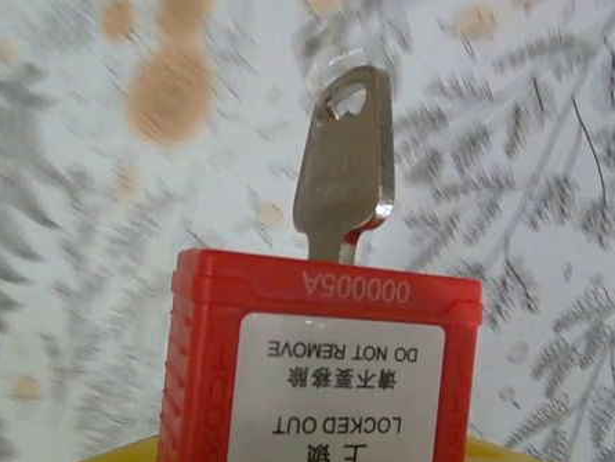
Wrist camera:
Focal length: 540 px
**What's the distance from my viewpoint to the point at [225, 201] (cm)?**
22.1

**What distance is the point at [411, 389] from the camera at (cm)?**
6.3

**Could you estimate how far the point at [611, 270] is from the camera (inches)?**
6.5

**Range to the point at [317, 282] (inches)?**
2.4

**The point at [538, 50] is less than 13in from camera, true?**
Yes.

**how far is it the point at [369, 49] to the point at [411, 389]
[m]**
0.169

